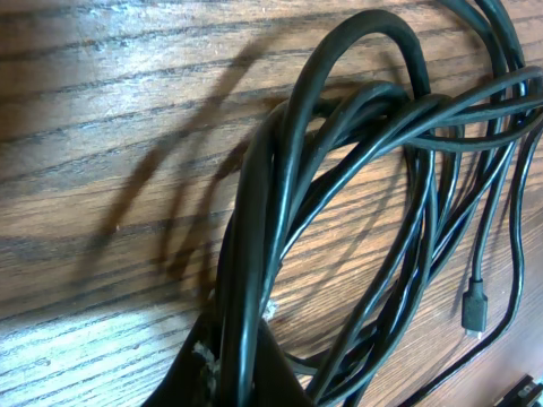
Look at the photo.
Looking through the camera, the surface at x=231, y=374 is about 64 millimeters away.
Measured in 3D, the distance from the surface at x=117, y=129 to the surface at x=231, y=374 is 52 millimeters.
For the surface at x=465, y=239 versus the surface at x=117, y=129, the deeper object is the surface at x=465, y=239.
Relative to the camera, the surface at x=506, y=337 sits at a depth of 345 millimeters.
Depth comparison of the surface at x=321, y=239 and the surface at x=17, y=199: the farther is the surface at x=321, y=239.
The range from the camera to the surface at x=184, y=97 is 78 millimeters.
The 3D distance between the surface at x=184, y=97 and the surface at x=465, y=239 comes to 177 millimeters.
